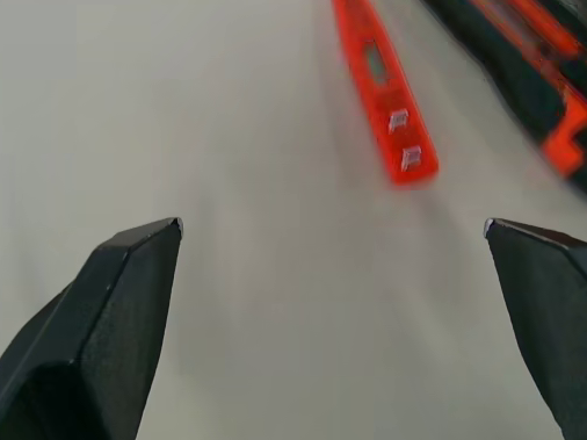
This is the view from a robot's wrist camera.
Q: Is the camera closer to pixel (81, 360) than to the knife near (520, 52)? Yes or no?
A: yes
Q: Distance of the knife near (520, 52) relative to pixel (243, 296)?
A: ~13.1 centimeters
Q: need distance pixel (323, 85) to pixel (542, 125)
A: ~8.0 centimeters
